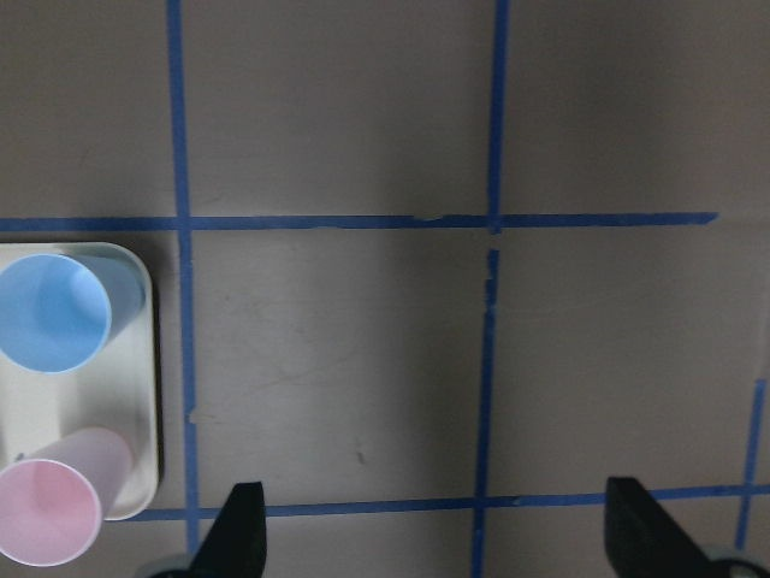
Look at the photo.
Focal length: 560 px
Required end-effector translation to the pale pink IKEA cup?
10.6 inches to the left, 5.0 inches down, 10.0 inches forward
